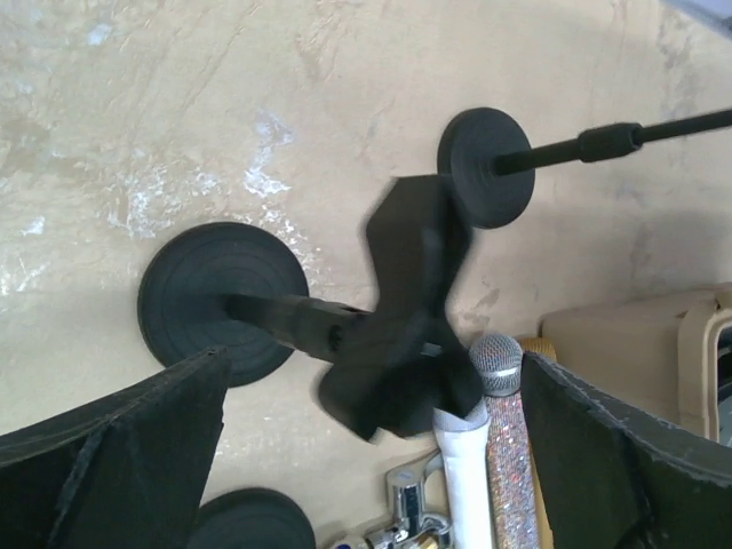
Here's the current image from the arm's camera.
Query: Tell me the distance from the viewpoint to the spot at (124, 403). Use inches. A rough figure will do.
Result: 4
Query: Work out how far the spot at (55, 455) is from the camera's viewpoint. Use inches. A rough figure will do.
Result: 3
Query: How far is the spot at (122, 503) from me, looking through this camera, in inches? A rough figure will do.
Result: 4
Query: Please determine how far apart the spot at (531, 499) and the spot at (571, 403) are. Use inches. A rough figure will do.
Result: 16
Query: How long would a straight line from the spot at (28, 227) to the spot at (339, 275) be, in inches? A rough figure will do.
Result: 8
Query: Which is closer to where the photo was taken from, the spot at (339, 275) or the spot at (571, 403)?
Result: spot at (571, 403)
